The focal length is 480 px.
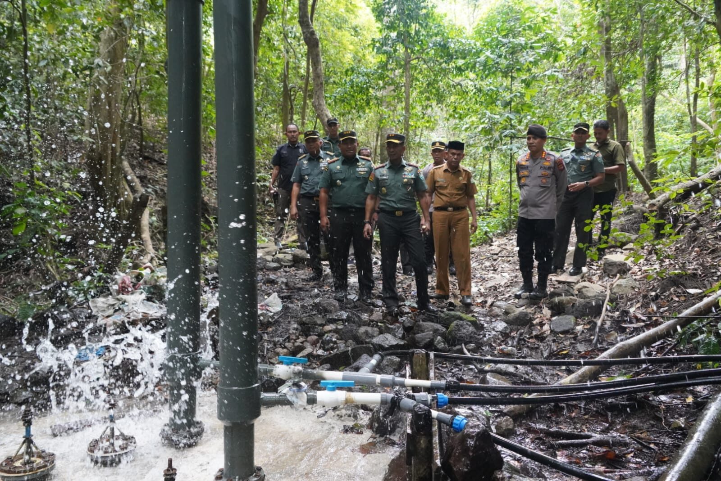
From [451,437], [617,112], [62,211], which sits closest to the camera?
[451,437]

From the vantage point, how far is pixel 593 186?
6324mm

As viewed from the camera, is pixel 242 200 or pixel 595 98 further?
pixel 595 98

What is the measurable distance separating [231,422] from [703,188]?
5.84 m

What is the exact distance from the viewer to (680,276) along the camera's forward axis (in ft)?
15.6

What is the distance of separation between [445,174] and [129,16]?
4.60 metres

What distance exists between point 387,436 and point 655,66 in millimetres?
10294

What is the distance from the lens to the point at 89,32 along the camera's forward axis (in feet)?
20.4

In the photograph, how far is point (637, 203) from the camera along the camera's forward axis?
10.3 m

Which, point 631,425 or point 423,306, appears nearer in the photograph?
point 631,425

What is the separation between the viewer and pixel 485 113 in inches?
416

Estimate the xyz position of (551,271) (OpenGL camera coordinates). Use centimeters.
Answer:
(279, -45, -702)

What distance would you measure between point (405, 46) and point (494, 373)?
1022 cm

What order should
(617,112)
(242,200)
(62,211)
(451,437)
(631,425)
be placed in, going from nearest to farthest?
(242,200) < (451,437) < (631,425) < (62,211) < (617,112)

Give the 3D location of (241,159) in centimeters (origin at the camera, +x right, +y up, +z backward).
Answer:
(-45, 31, -181)

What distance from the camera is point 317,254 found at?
755 centimetres

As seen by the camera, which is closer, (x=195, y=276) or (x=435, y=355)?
(x=195, y=276)

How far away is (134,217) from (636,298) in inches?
256

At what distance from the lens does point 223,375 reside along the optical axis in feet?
6.11

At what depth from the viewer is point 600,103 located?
963 cm

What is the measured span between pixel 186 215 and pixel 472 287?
5.81 m

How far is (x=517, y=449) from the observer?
219 centimetres

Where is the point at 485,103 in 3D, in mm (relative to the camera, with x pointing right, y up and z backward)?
(2922, 3212, -11273)
